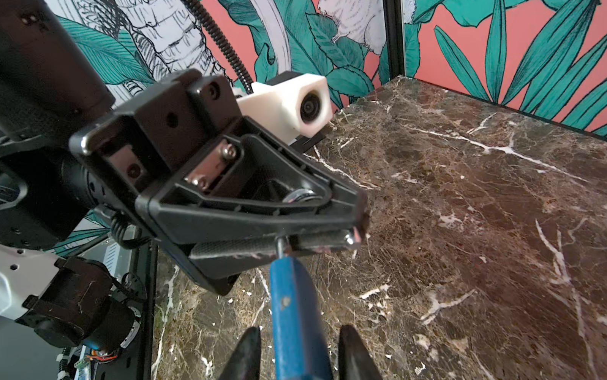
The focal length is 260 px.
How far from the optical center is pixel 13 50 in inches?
4.45

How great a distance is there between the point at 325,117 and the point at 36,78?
0.161m

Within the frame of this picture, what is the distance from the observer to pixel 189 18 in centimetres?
49.0

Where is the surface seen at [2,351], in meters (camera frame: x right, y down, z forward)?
(-0.567, 0.283, 0.460)

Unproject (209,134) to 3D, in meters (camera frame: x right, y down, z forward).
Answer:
(-0.047, -0.026, 0.126)

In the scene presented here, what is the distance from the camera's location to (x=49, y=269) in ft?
0.981

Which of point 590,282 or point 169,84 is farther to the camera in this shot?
point 590,282

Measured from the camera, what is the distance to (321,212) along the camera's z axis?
0.316 ft

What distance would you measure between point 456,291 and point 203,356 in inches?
13.00

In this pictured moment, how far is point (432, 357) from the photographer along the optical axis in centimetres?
26.6

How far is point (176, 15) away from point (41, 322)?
1.629 feet

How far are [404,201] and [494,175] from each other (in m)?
0.133

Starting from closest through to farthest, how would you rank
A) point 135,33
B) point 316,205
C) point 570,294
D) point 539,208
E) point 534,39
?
point 316,205, point 570,294, point 539,208, point 534,39, point 135,33

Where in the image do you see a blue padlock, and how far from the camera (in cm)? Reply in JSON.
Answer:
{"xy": [296, 319], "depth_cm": 7.4}

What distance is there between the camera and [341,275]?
0.359m

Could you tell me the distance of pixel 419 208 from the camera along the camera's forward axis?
39.3 centimetres

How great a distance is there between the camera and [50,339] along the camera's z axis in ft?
0.993

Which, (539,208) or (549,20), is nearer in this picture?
(539,208)
